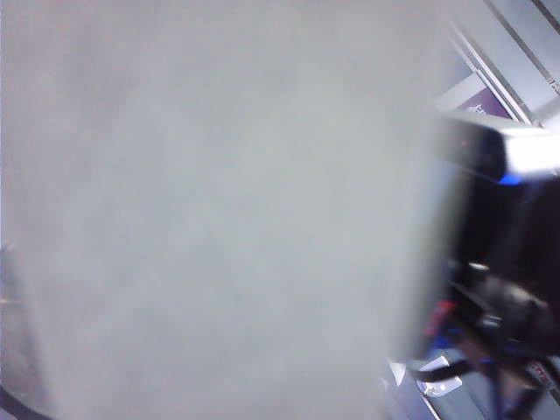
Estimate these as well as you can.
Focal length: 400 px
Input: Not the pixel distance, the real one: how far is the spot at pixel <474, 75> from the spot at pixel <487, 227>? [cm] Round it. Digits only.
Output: 55
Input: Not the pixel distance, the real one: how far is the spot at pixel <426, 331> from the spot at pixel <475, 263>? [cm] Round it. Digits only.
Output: 4
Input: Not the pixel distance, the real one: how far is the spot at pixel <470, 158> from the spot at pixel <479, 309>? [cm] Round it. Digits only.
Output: 7
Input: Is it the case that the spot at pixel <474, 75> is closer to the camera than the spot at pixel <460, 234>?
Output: no
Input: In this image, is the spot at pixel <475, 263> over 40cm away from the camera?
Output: no
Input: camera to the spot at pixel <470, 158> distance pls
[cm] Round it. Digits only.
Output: 19
